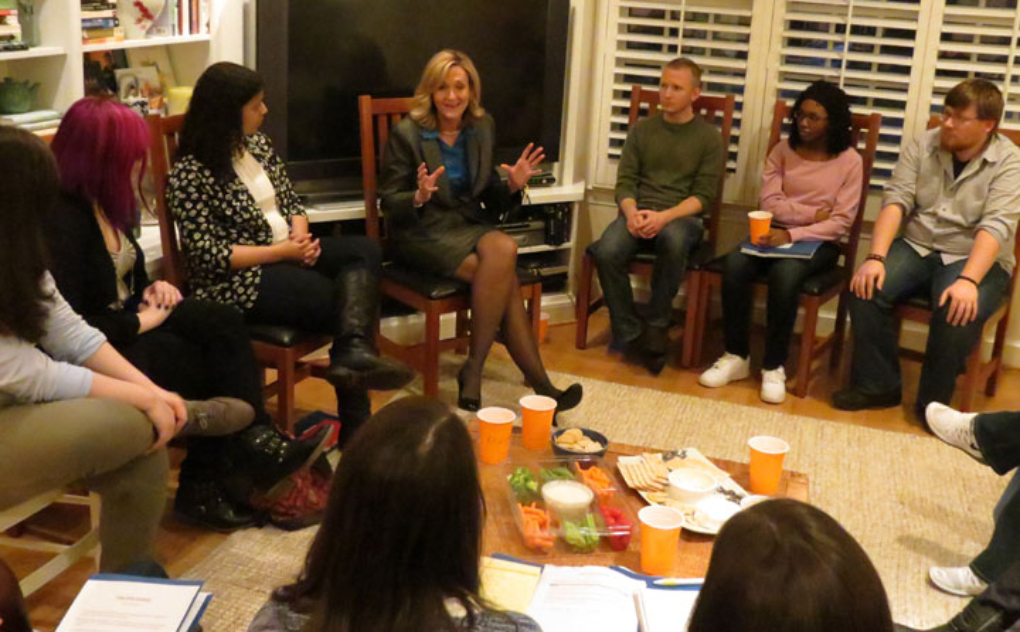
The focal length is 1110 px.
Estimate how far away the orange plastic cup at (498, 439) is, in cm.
241.8
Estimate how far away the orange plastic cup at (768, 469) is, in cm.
235.7
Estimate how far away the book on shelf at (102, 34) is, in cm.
320.9
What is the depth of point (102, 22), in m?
3.182
